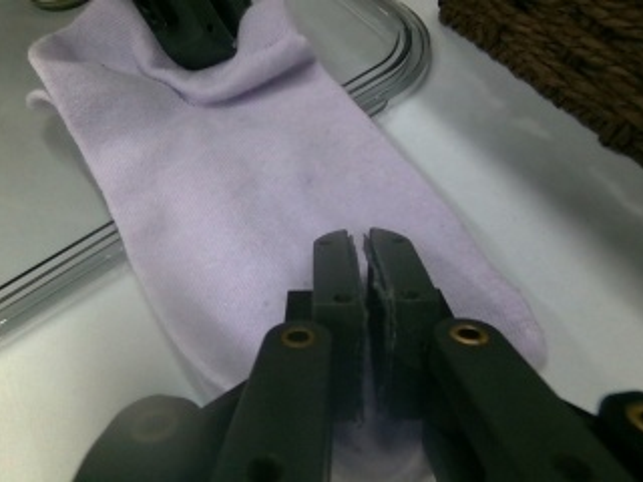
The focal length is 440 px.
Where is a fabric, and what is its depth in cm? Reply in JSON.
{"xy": [242, 163], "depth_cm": 12.5}
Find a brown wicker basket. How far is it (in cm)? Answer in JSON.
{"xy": [635, 63], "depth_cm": 11.6}
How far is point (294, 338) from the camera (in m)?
0.068
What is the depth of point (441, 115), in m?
0.148
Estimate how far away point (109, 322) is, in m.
0.124
